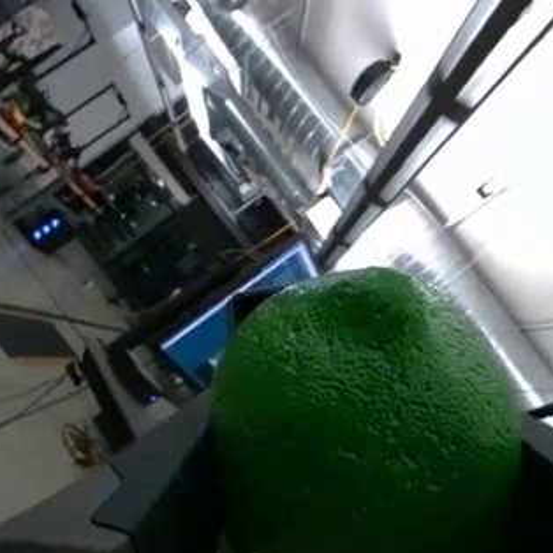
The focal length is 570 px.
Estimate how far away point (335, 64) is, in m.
4.213
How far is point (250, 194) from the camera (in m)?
5.320
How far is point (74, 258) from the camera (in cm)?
543.1
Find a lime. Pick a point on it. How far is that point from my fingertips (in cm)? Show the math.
Where the fingertips would meet: at (339, 422), depth ≈ 11.0 cm
Lime: at (361, 423), depth ≈ 7.9 cm
Ahead = object depth - fingertip depth = 7.9 - 11.0 = -3.1 cm
Right of the fingertips ≈ 0.0 cm
Down from the fingertips ≈ -0.5 cm
Distance = √(ahead² + right² + down²) = √((-3.1)² + 0.0² + (-0.5)²) = 3.1 cm
